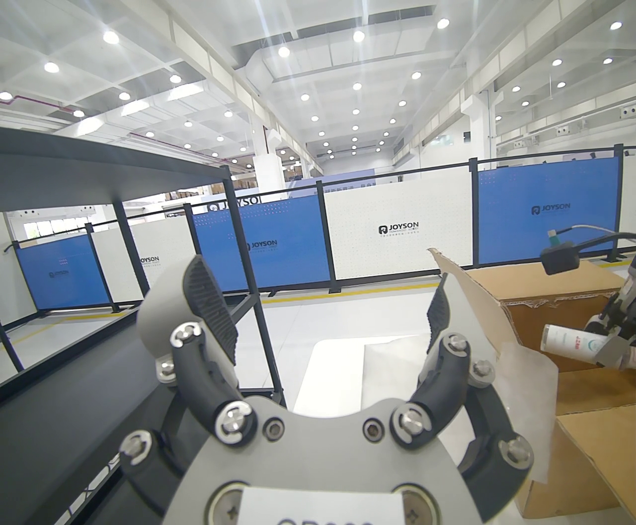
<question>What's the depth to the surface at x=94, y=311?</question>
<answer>308.7 centimeters</answer>
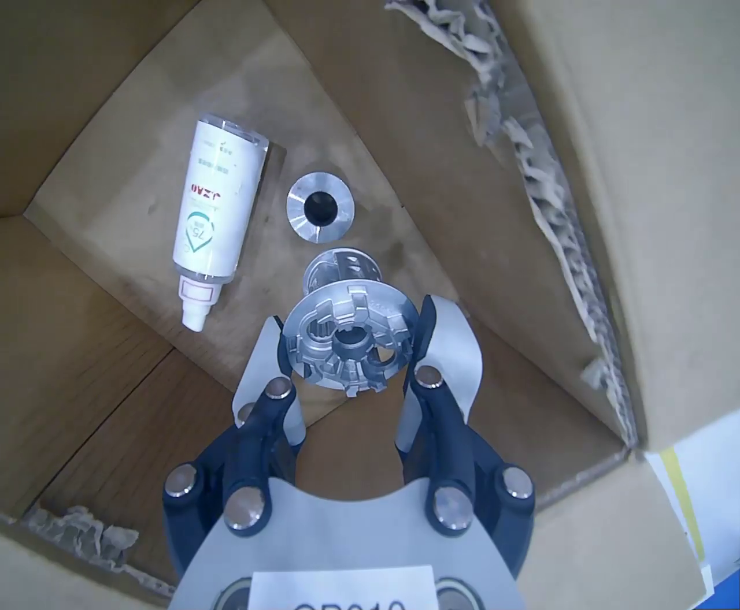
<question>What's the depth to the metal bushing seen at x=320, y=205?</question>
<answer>19.7 centimeters</answer>
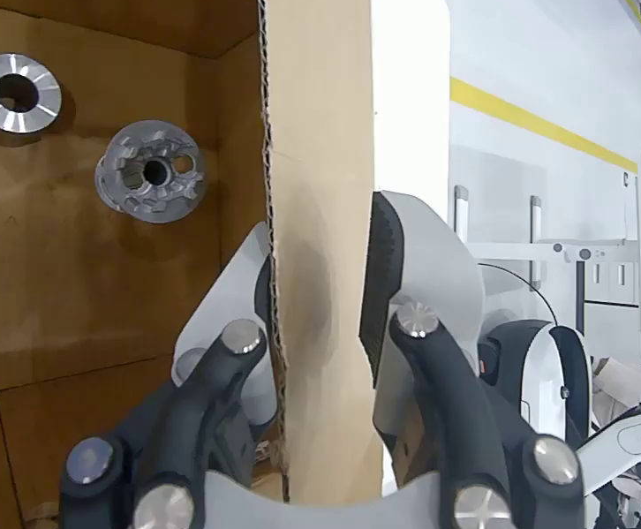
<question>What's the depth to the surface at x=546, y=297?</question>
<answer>216.6 centimeters</answer>
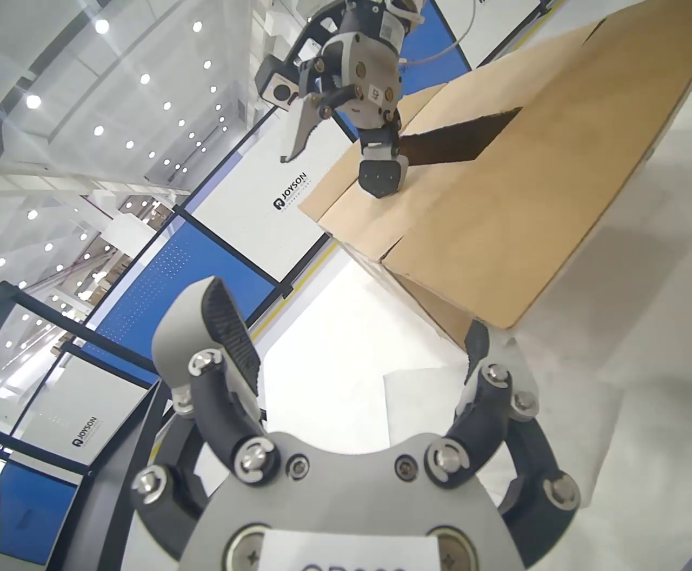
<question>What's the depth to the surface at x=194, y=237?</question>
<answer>208.4 centimeters</answer>
